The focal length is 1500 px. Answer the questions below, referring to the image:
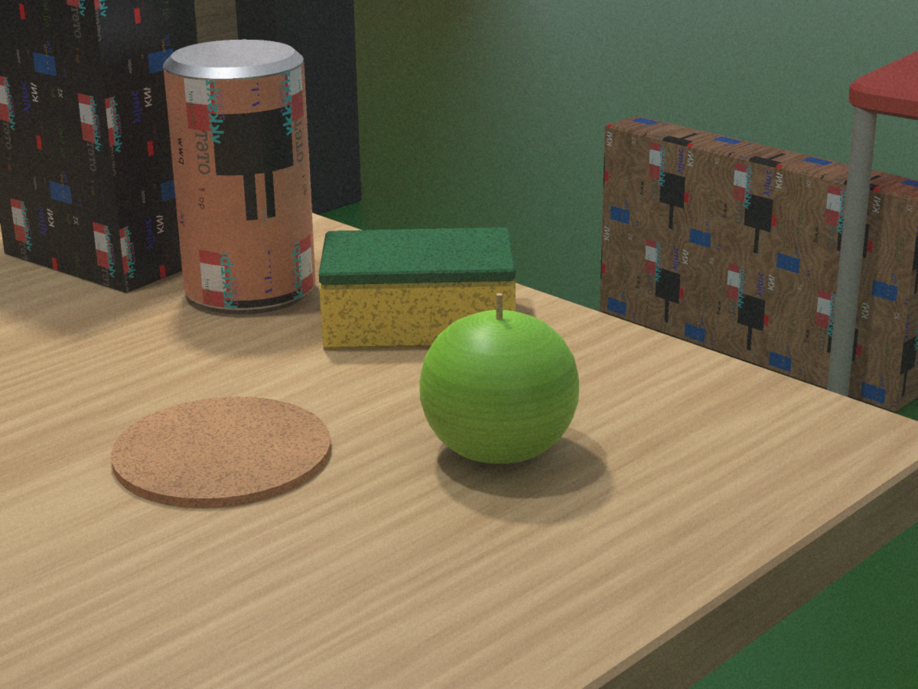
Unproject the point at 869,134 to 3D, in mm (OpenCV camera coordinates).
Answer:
(505, -258, 1850)

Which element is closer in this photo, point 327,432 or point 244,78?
point 327,432

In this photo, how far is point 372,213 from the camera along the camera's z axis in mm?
2831

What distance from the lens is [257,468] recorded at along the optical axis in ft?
1.915

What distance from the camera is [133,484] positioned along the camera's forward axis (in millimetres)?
573

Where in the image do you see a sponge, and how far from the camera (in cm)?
[410,283], 68.3 cm

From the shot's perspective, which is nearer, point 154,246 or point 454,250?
point 454,250

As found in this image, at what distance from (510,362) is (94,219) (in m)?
0.290

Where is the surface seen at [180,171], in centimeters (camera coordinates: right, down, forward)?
(-13.2, -8.2, 71.4)

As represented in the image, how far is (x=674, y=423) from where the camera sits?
623 mm

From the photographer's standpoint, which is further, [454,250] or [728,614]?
[454,250]

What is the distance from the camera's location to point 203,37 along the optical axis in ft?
9.210

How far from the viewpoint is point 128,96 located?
73.2cm

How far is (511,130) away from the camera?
333.3 centimetres

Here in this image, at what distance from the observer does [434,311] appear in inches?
27.06

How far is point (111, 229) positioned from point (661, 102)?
2.900m

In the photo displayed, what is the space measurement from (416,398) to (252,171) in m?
0.141

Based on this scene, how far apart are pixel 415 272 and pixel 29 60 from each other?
9.12 inches
